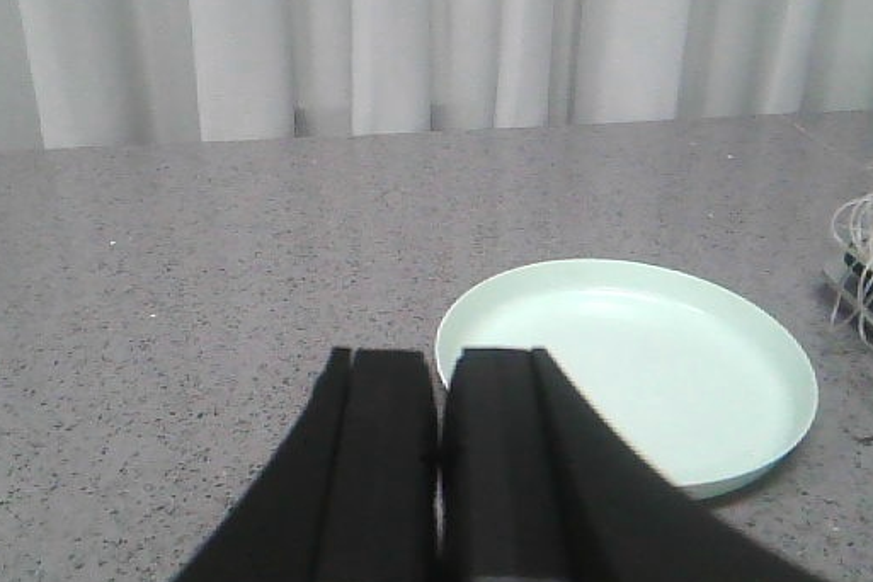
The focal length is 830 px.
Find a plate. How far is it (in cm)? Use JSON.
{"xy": [686, 368], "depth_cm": 44.8}
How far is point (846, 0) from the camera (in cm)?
80.3
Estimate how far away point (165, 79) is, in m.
0.77
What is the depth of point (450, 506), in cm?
8.7
